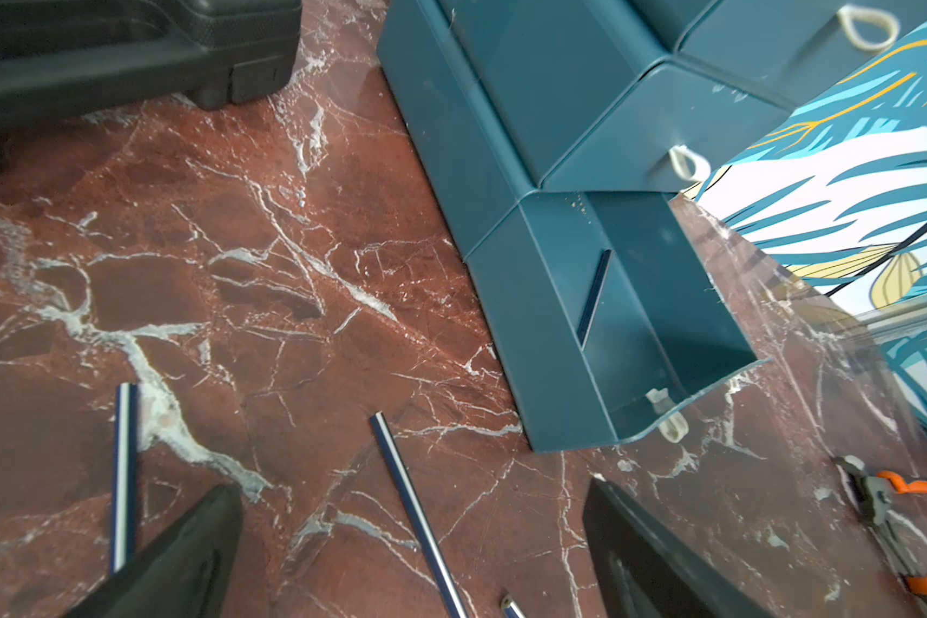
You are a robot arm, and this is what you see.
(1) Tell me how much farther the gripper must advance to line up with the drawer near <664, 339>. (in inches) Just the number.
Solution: 7.9
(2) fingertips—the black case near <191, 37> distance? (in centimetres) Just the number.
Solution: 22.1
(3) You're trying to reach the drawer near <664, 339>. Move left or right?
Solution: right
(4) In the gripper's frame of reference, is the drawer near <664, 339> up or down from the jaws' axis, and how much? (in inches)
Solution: down by 3.5
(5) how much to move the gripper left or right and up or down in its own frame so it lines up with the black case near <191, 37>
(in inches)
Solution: left by 4.4; up by 4.4
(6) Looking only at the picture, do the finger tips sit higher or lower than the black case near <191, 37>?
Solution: lower
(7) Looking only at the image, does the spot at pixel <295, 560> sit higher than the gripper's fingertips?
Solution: no
